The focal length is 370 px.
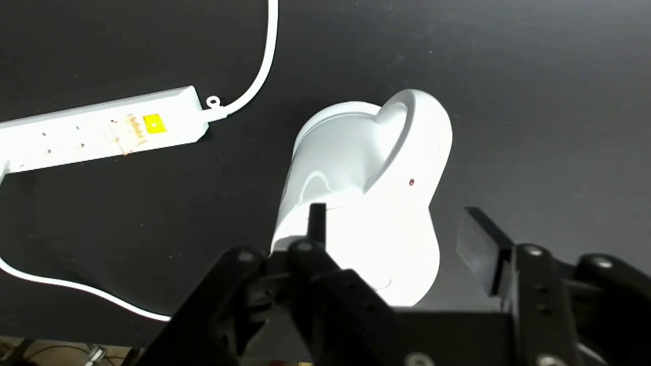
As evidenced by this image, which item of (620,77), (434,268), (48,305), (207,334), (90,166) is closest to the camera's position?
(207,334)

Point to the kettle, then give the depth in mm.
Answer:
(341, 147), 306 mm

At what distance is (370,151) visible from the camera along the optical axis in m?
0.288

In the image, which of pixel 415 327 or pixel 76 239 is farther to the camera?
pixel 76 239

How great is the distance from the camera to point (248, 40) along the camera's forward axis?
0.365m

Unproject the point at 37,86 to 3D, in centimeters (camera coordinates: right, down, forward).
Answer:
(-31.0, -10.5, 39.9)

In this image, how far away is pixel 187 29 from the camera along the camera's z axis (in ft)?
1.190

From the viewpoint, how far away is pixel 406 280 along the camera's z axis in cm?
26.6

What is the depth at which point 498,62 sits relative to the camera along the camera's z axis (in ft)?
1.193

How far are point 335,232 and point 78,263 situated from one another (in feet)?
1.522

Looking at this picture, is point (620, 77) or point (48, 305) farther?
point (48, 305)

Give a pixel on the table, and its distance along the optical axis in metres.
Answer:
[533, 76], 0.369 metres

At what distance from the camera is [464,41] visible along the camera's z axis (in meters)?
0.356

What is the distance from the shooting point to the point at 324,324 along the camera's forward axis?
0.336ft

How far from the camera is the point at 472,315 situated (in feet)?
0.312

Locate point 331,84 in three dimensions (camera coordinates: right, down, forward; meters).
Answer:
(0.004, -0.103, 0.383)

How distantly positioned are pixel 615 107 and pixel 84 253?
672 mm

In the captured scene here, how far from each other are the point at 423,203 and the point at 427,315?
0.151 m

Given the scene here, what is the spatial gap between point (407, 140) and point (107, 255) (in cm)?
47.5
